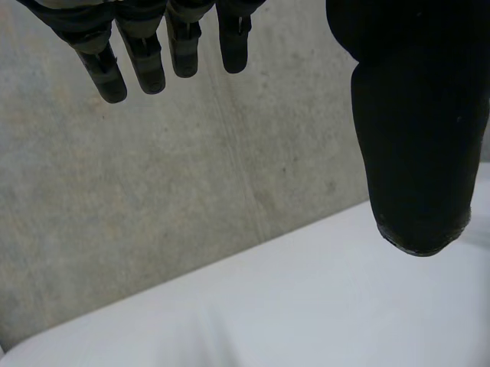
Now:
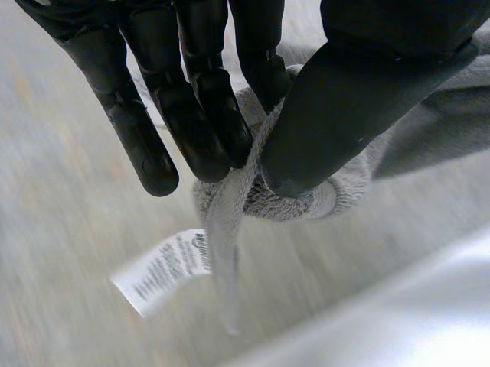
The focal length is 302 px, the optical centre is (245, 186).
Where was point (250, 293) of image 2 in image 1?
[210, 219]
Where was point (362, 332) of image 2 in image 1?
[293, 252]
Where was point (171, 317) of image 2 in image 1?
[144, 233]
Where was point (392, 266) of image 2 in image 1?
[329, 207]
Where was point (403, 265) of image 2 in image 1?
[339, 207]
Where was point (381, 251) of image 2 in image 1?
[322, 195]
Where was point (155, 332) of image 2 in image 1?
[131, 244]
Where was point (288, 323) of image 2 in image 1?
[239, 244]
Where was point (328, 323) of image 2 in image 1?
[270, 245]
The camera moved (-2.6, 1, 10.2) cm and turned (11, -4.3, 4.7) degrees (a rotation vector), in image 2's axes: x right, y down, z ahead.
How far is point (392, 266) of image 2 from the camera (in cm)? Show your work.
Match in image 1: (329, 207)
Lens distortion: small
Corrected for the turn = (329, 207) rotated by (-11, 4.3, -4.7) degrees = (361, 260)
Shift in x = 361 - 392 = -31 px
Pixels from centre = 361 - 245 = 116 px
Depth = (focal length * move right - pixels from centre * move ahead) / shift = (302 * (-2.6) - 116 * 10.2) / (-31) = (-785.2 - 1183.2) / (-31) = -1968.4 / (-31) = 63.5 cm
